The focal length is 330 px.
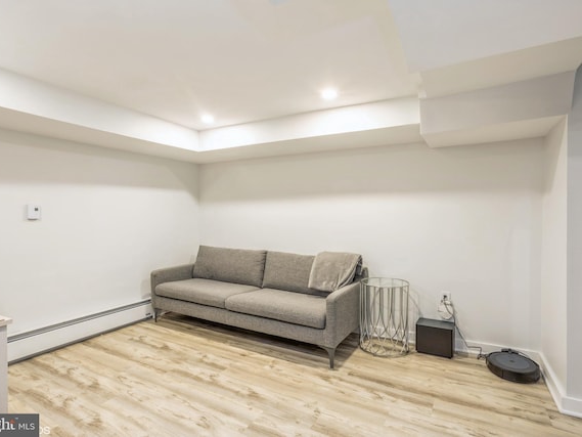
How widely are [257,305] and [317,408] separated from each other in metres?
1.15

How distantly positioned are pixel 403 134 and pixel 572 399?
2256 millimetres

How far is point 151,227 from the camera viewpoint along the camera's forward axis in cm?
406

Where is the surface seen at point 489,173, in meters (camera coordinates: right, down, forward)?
(1.77, -0.40, 2.88)

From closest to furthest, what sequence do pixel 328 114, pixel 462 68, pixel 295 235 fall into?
pixel 462 68, pixel 328 114, pixel 295 235

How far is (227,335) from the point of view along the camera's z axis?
3.47 metres

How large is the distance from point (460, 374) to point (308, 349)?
4.25 ft

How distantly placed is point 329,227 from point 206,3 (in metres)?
2.55

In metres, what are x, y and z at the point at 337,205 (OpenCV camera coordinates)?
(0.52, -0.15, 3.62)

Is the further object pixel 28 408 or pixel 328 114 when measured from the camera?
pixel 328 114

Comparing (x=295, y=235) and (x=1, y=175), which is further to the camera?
(x=295, y=235)

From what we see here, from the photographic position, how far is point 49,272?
122 inches

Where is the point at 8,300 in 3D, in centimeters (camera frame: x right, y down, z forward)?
(-242, 70, 282)

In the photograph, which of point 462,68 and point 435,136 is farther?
point 435,136

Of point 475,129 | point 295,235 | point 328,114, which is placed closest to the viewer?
point 475,129

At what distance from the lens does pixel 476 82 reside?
7.03 feet

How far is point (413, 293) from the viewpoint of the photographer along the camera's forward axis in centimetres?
323

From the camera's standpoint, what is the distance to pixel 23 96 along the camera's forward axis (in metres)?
2.37

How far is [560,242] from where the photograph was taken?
7.17 feet

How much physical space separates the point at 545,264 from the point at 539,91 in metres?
1.37

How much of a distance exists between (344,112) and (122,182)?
2.58 meters

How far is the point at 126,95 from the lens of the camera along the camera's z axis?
2.76m

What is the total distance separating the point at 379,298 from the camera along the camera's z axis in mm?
3350
